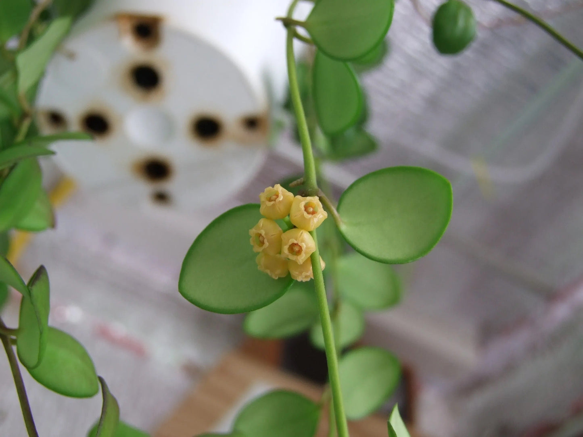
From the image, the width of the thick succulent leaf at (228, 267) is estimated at 2 centimeters.
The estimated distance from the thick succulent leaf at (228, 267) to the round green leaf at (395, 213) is 3 centimeters.
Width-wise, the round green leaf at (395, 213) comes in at 2 centimeters.
